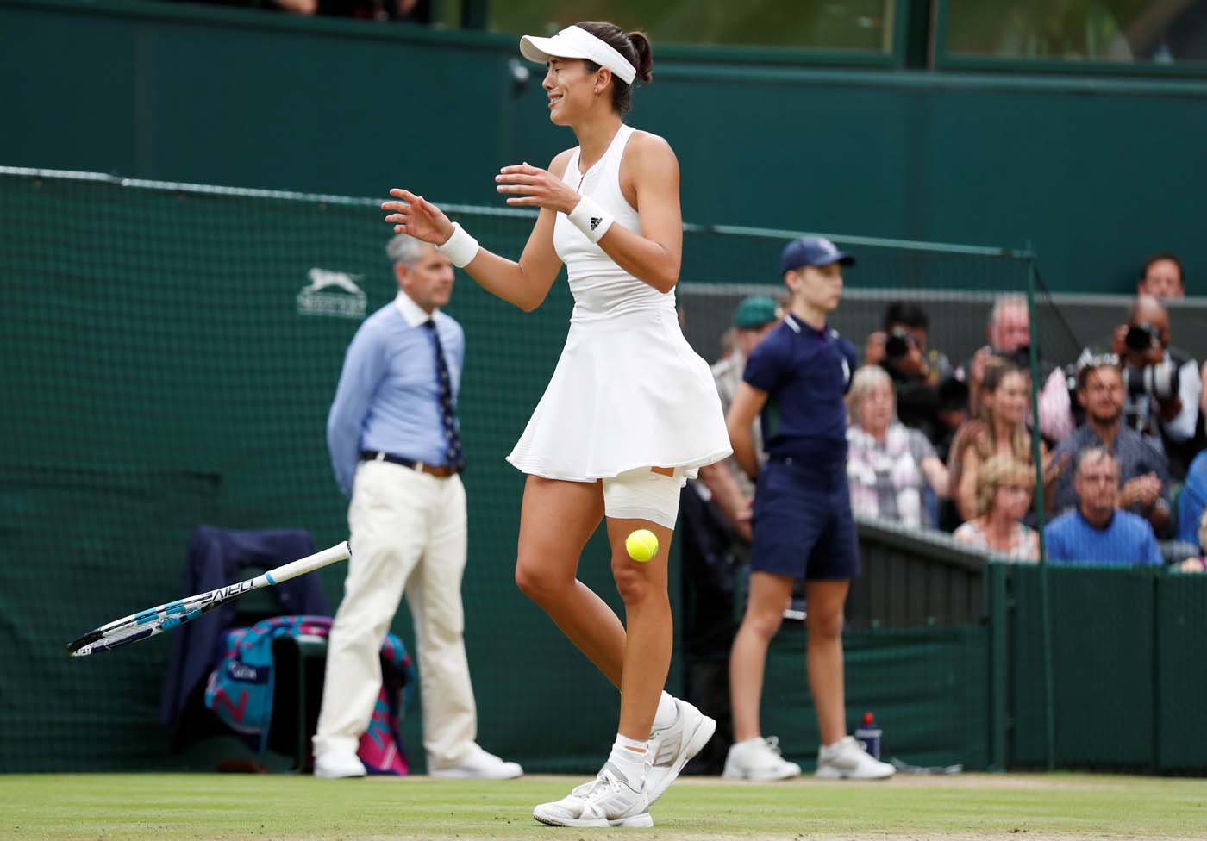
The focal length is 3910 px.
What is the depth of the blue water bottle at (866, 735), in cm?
1823.4
